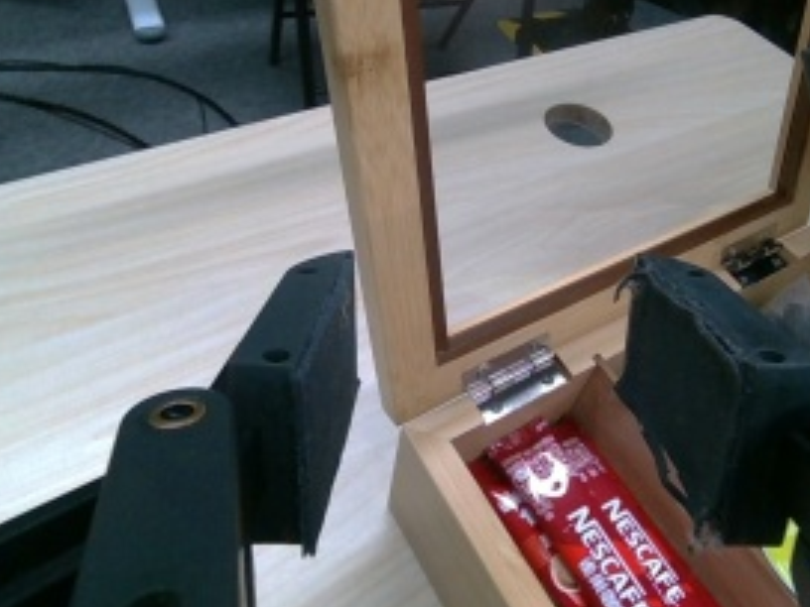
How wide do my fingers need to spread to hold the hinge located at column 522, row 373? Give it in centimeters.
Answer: 1.9 centimeters
